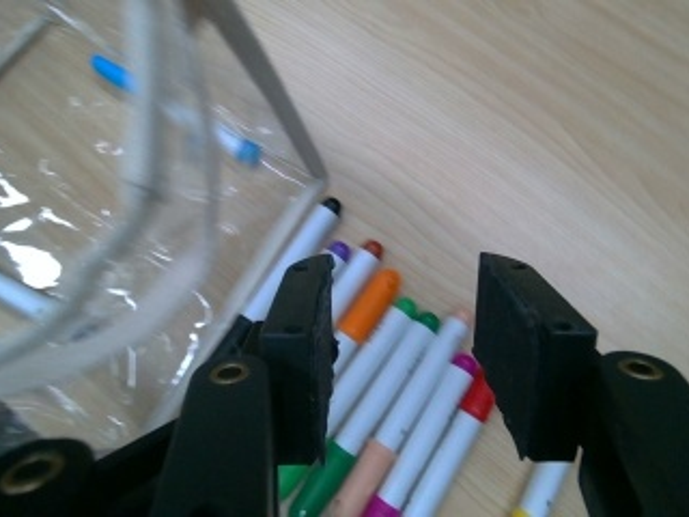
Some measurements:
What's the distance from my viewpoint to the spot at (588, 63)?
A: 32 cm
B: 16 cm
A
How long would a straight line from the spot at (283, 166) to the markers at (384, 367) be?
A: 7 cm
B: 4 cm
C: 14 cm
C
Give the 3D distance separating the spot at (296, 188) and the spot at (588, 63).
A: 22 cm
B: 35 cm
A
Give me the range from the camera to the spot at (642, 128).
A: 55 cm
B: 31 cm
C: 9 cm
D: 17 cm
B
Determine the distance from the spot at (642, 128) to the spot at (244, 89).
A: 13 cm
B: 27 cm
B
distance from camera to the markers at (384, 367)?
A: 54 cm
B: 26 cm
B
